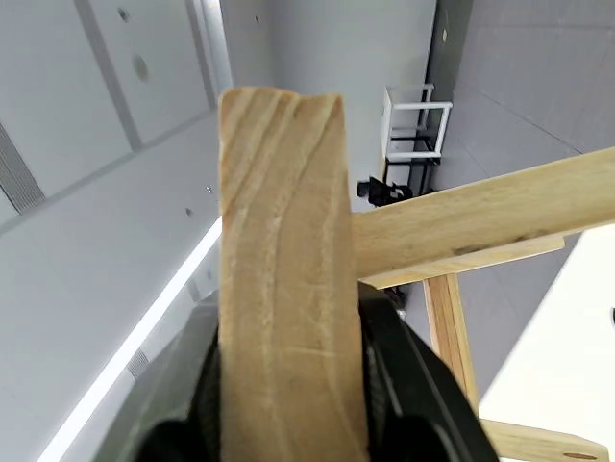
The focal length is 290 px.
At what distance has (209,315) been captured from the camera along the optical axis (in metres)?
0.07

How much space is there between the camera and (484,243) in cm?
9.7

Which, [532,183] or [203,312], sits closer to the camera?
[203,312]

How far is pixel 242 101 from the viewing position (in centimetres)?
7.5

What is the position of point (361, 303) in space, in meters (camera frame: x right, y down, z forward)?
(0.015, 0.012, 0.074)

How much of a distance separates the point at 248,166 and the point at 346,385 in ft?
0.18

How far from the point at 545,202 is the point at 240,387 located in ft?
0.36

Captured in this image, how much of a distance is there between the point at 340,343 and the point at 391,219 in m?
0.05

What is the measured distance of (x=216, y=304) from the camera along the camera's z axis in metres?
0.08

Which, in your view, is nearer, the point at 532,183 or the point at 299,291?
the point at 299,291

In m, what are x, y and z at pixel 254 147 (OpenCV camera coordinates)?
(-0.012, -0.028, 0.073)

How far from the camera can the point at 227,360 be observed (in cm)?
6.4

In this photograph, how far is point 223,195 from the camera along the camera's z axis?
0.07m

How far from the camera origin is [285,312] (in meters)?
0.07

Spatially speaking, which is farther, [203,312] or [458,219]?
[458,219]

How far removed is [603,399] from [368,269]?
0.51 meters

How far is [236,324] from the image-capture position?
65 millimetres

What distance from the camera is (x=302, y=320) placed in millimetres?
65

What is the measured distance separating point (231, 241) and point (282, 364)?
0.03m

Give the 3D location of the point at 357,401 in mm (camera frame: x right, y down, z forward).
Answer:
(12, 31, 63)
